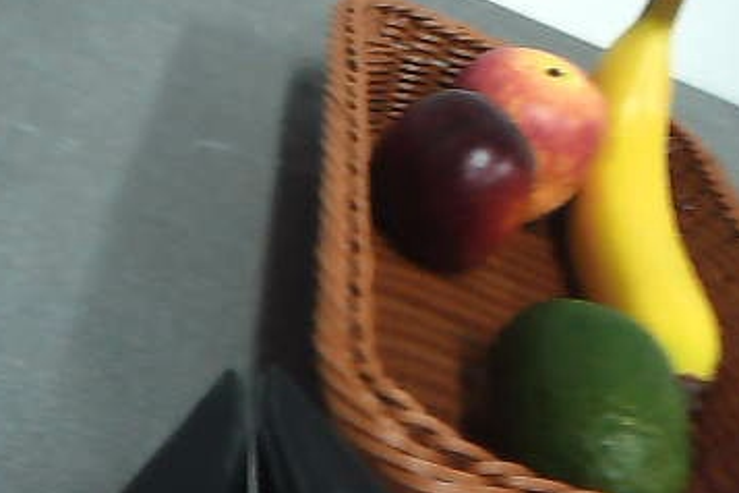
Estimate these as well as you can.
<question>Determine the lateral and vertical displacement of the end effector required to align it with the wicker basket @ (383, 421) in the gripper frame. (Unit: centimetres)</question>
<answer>right by 2.9 cm, down by 6.0 cm</answer>
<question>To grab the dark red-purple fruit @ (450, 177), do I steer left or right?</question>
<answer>right</answer>
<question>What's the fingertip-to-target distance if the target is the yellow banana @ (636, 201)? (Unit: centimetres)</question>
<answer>roughly 31.2 cm</answer>
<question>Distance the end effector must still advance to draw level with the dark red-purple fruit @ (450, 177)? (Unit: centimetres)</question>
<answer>roughly 21.6 cm</answer>
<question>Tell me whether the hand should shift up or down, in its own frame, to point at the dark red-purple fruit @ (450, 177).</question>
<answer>down</answer>
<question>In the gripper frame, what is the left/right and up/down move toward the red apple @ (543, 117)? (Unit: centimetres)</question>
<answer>right by 11.8 cm, down by 4.3 cm</answer>
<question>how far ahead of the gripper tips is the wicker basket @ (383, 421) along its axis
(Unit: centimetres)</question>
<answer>roughly 7.9 cm</answer>
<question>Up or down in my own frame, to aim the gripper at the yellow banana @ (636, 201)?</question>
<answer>down</answer>
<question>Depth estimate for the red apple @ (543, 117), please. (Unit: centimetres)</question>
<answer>roughly 38.5 cm</answer>
